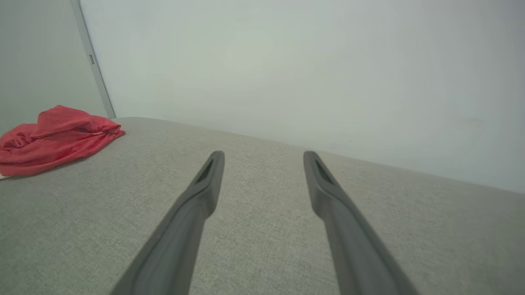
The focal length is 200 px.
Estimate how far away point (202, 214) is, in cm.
7.8
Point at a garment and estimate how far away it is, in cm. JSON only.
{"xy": [53, 139], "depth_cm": 33.0}
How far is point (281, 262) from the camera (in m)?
0.190
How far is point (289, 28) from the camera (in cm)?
48.1
